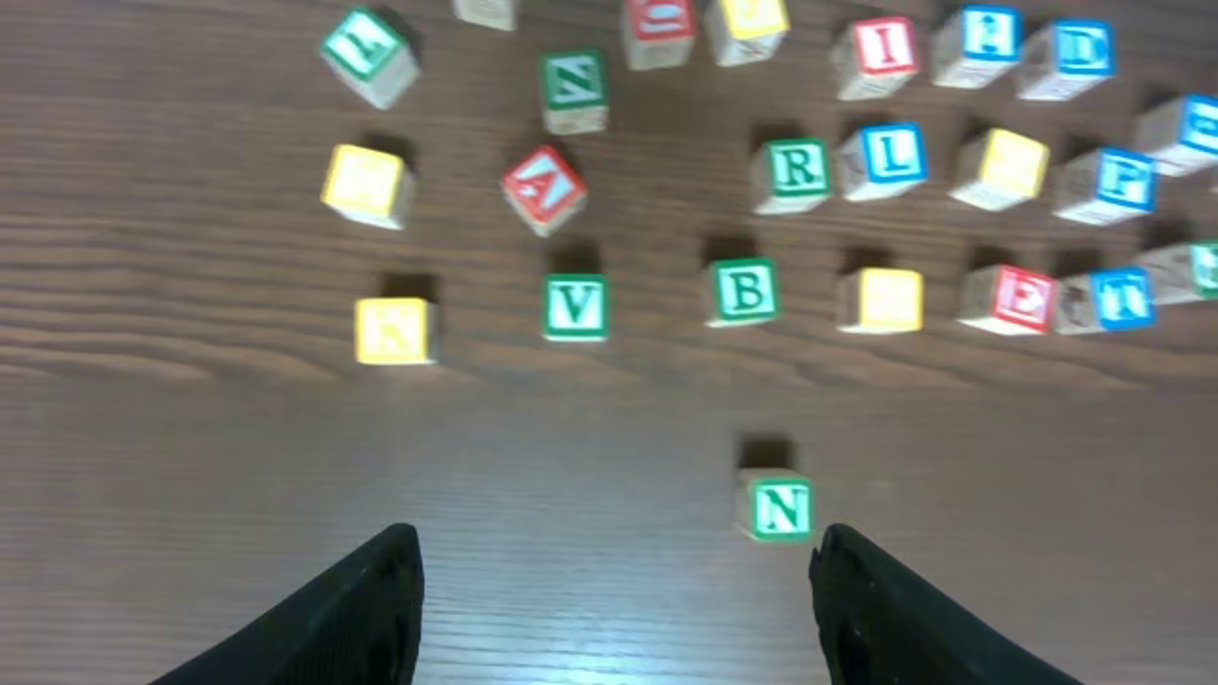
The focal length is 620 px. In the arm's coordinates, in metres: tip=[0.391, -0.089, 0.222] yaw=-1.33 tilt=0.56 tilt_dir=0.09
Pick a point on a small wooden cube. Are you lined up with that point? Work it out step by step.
Small wooden cube: pixel (543, 187)
Where the gripper would land: (569, 447)
Error right in the picture ~ -0.015 m
Error up in the picture ~ 0.126 m
Picture right, in the arm's axes = (cos(yaw), sin(yaw)) = (cos(-1.33), sin(-1.33)) = (0.238, -0.971)
Picture up, in the arm's axes = (-sin(yaw), cos(yaw)) = (0.971, 0.238)
Move = error right * picture right + error up * picture up = -0.015 * (0.238, -0.971) + 0.126 * (0.971, 0.238) = (0.119, 0.045) m
Target = tip + move = (0.391, -0.089) + (0.119, 0.045) = (0.510, -0.044) m
Length of the move = sqrt(0.119**2 + 0.045**2) = 0.127 m
Lined up (within 0.02 m)? 0.127 >= 0.02, so no
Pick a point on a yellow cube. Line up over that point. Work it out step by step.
Yellow cube: pixel (370, 181)
Where the gripper would land: (569, 447)
Error right in the picture ~ -0.097 m
Error up in the picture ~ 0.127 m
Picture right, in the arm's axes = (cos(yaw), sin(yaw)) = (cos(-1.33), sin(-1.33)) = (0.238, -0.971)
Picture up, in the arm's axes = (-sin(yaw), cos(yaw)) = (0.971, 0.238)
Move = error right * picture right + error up * picture up = -0.097 * (0.238, -0.971) + 0.127 * (0.971, 0.238) = (0.100, 0.124) m
Target = tip + move = (0.391, -0.089) + (0.100, 0.124) = (0.491, 0.035) m
Length of the move = sqrt(0.100**2 + 0.124**2) = 0.159 m
Lined up before moving (within 0.02 m)? 0.159 >= 0.02, so no
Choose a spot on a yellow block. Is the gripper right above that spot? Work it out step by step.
Yellow block: pixel (391, 316)
Where the gripper would land: (569, 447)
Error right in the picture ~ -0.084 m
Error up in the picture ~ 0.063 m
Picture right, in the arm's axes = (cos(yaw), sin(yaw)) = (cos(-1.33), sin(-1.33)) = (0.238, -0.971)
Picture up, in the arm's axes = (-sin(yaw), cos(yaw)) = (0.971, 0.238)
Move = error right * picture right + error up * picture up = -0.084 * (0.238, -0.971) + 0.063 * (0.971, 0.238) = (0.041, 0.097) m
Target = tip + move = (0.391, -0.089) + (0.041, 0.097) = (0.432, 0.008) m
Length of the move = sqrt(0.041**2 + 0.097**2) = 0.105 m
Lined up (within 0.02 m)? 0.105 >= 0.02, so no
